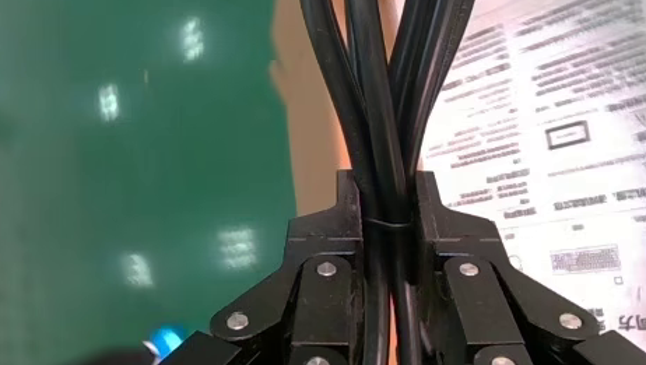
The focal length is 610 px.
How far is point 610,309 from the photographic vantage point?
0.742 feet

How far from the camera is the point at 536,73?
0.796ft

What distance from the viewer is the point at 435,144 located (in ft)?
0.923

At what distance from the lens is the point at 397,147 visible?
14.1 cm

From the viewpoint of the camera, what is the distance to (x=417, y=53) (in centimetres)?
13.9

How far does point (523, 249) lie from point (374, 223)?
126 millimetres

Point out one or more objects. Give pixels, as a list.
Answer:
- printed sheet (583, 157)
- cable (388, 18)

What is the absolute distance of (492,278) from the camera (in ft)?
0.370

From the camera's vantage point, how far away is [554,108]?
9.38 inches

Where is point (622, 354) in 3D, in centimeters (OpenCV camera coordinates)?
(4.8, 2.7, 9.4)

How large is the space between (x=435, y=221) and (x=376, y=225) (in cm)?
1.6

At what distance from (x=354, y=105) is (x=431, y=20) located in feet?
0.085

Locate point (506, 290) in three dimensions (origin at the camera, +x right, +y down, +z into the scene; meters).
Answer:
(0.035, 0.020, 0.114)

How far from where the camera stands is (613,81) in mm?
222

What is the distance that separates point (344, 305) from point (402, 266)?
4.3 cm
